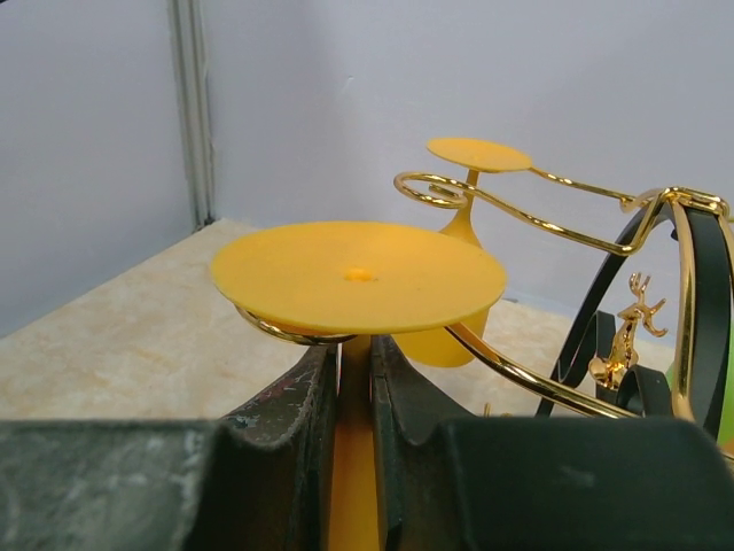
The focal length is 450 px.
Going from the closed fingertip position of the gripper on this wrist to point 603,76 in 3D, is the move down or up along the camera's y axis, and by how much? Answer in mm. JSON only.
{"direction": "up", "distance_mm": 253}

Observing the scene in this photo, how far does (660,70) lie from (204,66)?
0.62m

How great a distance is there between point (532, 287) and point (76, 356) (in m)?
0.59

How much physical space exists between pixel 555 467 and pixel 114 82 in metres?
0.72

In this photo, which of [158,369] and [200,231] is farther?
[200,231]

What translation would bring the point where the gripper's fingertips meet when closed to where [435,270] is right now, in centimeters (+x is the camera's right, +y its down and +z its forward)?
(2.3, -2.3, -2.2)

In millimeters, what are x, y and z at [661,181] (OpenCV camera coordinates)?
(355, -117, 536)

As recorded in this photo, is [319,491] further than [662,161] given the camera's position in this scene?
No

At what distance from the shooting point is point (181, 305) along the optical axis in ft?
1.84

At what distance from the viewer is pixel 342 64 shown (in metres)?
0.62

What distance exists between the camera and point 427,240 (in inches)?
5.81

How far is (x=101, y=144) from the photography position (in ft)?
1.98

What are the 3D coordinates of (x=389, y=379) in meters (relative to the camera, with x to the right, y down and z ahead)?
(0.005, 0.023, 0.102)

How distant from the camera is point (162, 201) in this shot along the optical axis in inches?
28.62

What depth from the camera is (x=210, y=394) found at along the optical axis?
0.44 m

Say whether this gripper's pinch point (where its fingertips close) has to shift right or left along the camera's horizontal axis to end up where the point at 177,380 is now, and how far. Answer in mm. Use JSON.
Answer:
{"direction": "left", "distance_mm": 190}

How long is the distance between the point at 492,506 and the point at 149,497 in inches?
0.92

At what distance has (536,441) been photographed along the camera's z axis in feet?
0.11

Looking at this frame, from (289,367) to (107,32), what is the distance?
0.49 m

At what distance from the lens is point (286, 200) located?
75.9cm

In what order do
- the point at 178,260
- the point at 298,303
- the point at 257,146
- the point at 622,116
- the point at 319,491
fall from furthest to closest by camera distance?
the point at 257,146 → the point at 178,260 → the point at 622,116 → the point at 298,303 → the point at 319,491

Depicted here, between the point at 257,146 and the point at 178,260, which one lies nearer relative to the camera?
the point at 178,260

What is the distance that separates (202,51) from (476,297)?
729 mm

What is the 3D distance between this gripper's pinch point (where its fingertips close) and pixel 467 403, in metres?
0.35

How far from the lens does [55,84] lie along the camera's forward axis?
0.53 meters

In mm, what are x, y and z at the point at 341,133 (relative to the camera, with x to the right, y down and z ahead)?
(-38, -217, 670)

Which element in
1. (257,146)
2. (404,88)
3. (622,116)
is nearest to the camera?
(622,116)
